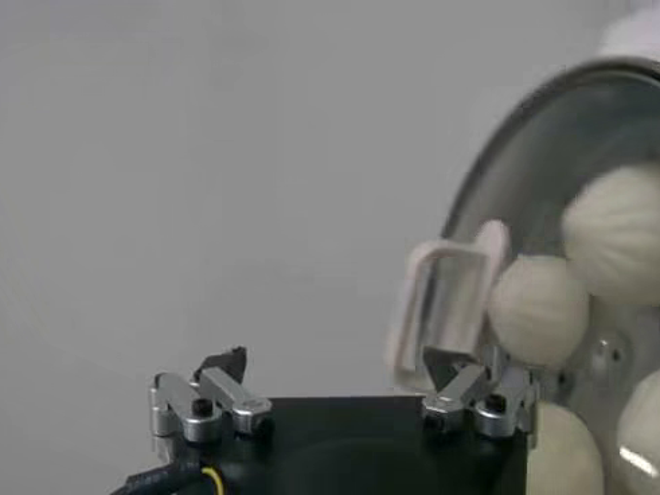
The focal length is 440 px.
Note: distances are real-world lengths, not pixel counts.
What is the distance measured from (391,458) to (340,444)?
17 mm

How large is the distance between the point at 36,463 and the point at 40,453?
0.014m

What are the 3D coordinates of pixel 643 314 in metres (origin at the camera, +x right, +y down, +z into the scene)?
(0.179, 0.038, 0.258)

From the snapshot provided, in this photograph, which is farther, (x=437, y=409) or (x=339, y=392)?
(x=339, y=392)

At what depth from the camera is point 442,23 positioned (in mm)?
528

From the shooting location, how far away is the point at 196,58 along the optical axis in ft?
1.659

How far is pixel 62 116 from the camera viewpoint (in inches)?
19.78

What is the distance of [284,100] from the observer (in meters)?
0.521

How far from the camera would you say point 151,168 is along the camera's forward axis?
517 mm

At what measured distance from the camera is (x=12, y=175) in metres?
0.505

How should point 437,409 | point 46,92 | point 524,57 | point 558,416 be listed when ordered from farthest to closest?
point 524,57 > point 46,92 > point 558,416 > point 437,409

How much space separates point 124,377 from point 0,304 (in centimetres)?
17.4

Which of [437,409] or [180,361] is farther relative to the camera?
[180,361]

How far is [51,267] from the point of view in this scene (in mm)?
522

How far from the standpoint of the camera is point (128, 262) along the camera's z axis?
53.0cm

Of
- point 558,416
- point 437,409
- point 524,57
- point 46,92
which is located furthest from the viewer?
point 524,57

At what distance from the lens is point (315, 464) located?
13.5 cm

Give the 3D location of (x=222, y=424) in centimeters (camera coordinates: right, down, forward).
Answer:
(-3.8, 6.3, 15.5)

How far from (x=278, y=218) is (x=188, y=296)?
14.8 cm

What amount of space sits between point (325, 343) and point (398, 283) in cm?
12.0

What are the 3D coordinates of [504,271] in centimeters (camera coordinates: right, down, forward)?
(12.6, 1.7, 32.4)

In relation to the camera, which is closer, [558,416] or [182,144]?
[558,416]

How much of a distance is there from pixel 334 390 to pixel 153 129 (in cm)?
39.3
